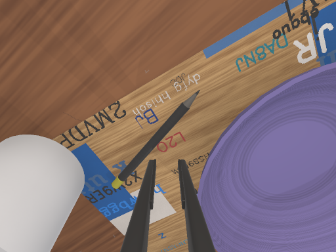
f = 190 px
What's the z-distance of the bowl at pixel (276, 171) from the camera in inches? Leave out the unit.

7.4

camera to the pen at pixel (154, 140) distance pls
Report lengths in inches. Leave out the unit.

6.5

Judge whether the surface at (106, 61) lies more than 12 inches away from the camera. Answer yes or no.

no

